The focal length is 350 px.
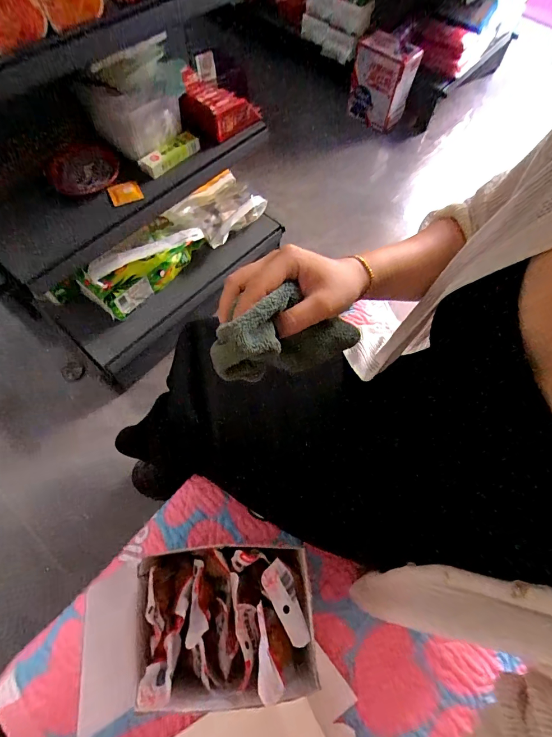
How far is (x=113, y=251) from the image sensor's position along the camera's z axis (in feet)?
2.61

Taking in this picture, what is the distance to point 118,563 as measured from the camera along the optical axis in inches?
19.83

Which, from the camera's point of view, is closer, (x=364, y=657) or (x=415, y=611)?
(x=415, y=611)

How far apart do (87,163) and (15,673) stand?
0.83 meters

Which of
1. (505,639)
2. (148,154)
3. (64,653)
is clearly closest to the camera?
(505,639)

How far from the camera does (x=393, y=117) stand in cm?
147.1

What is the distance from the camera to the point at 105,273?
0.81 meters

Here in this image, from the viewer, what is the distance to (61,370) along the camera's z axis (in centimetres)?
101.8

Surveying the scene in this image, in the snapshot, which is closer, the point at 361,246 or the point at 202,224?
the point at 202,224

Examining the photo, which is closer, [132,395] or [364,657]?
[364,657]

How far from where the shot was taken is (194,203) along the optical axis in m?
1.02

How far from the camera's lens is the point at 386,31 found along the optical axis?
51.47 inches

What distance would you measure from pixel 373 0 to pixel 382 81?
24.5 cm

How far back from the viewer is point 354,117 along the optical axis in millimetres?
1438

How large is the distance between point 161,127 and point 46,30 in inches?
12.82

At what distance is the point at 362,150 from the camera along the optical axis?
1481mm

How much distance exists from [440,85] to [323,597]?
1849mm

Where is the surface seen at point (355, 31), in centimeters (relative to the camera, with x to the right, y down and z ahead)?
(30.7, -129.5, 136.3)

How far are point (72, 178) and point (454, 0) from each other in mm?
1445

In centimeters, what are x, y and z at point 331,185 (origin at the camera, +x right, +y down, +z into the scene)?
(22.7, -75.2, 145.6)

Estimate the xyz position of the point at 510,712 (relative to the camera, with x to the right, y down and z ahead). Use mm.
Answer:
(180, 263, 271)

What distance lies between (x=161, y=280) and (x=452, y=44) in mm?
1493

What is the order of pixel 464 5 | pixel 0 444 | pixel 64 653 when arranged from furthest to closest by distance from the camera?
pixel 464 5 → pixel 0 444 → pixel 64 653
